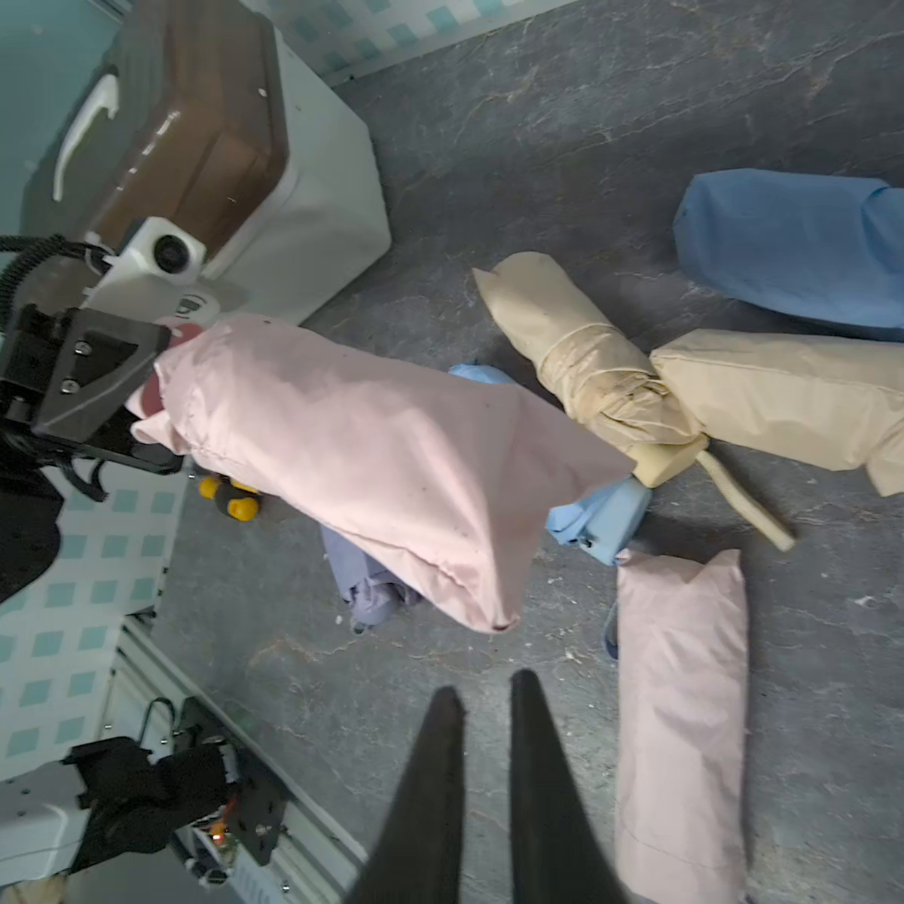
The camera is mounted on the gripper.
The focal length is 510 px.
Based on this wrist cam shot, is the umbrella near column 606, row 384 left of where the TCP is now?
(1) Yes
(2) No
2

How far in front of the end effector tip, along its axis, is the beige handle near column 737, row 497?
(1) 135 mm
(2) 194 mm
(3) 94 mm
2

From the jaws, how far left or right is the beige handle near column 737, row 497?
(1) 154 mm to the left
(2) 154 mm to the right
2

How far from the camera would you say the umbrella near column 606, row 384 is?
(1) 629 mm
(2) 318 mm
(3) 160 mm
(4) 1246 mm
2

